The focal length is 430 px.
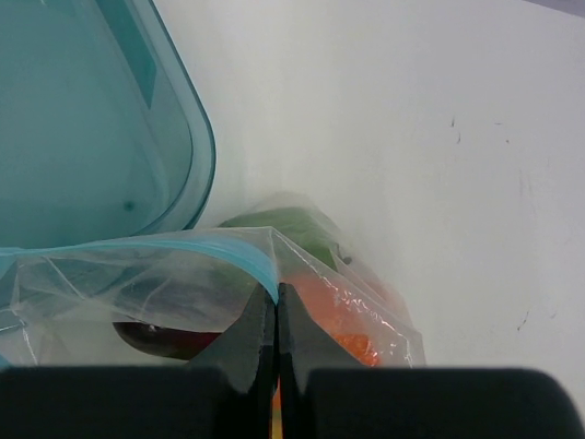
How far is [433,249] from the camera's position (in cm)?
39.2

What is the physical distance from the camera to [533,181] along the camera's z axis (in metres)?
0.454

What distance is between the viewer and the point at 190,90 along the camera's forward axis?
0.283 metres

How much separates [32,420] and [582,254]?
20.32 inches

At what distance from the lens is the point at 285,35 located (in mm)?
428

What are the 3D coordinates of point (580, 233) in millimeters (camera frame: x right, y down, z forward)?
(299, 14, 449)

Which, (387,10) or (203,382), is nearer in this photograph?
(203,382)

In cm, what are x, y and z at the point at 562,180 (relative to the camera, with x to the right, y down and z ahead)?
(29.0, -4.2, 46.7)

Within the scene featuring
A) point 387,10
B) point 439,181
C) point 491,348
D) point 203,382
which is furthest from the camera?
point 387,10

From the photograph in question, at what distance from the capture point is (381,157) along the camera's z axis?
410 mm

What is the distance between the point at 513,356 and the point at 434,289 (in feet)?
0.303

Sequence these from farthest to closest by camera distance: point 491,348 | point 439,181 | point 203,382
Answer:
point 439,181, point 491,348, point 203,382

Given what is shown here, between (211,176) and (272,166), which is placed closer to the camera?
(211,176)

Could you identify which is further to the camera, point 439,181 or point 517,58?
point 517,58

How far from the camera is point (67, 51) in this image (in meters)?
0.355

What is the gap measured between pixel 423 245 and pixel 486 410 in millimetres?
373

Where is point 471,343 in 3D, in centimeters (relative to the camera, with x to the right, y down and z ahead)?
(15.6, 10.8, 37.0)

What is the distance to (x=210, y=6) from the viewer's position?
415 millimetres

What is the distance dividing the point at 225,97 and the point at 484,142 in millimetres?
271

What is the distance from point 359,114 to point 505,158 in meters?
0.167

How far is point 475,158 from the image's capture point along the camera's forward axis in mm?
442

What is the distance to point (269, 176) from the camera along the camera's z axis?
1.216 feet

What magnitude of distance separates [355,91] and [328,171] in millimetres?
98
